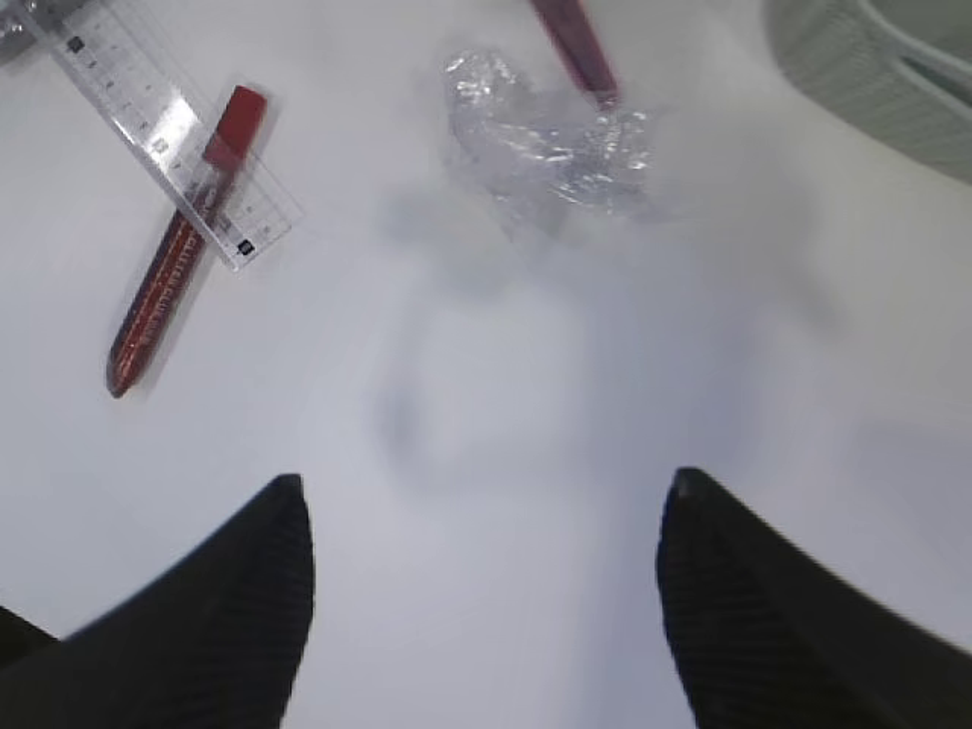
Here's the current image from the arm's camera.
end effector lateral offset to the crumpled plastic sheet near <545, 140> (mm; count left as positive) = -30
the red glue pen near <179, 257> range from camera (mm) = 291
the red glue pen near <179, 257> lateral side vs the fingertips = left
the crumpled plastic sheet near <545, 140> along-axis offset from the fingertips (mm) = 208
